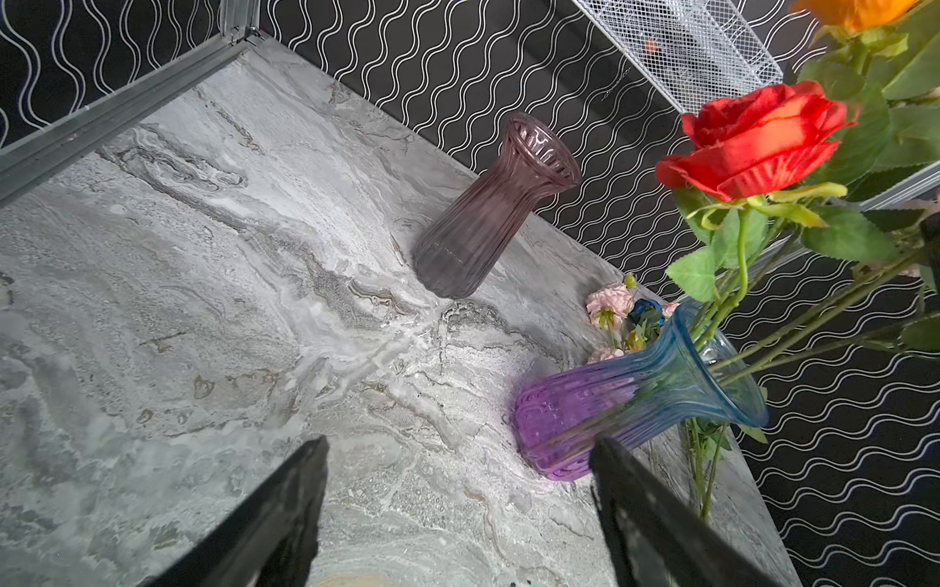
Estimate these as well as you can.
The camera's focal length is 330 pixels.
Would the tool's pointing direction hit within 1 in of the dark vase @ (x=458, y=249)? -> Nope.
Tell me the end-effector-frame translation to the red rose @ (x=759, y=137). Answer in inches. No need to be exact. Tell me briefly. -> 6 in right, 3 in up and 5 in forward.
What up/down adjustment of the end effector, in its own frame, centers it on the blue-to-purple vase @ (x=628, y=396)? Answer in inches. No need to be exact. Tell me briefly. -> Go 5 in down.
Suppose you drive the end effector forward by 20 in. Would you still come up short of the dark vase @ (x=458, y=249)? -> Nope.
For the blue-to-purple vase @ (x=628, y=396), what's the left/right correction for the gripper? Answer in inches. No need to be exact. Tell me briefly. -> For the blue-to-purple vase @ (x=628, y=396): 6 in right.
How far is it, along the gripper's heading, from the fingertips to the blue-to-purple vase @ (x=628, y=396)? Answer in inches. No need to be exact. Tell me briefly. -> 6 in in the pointing direction.
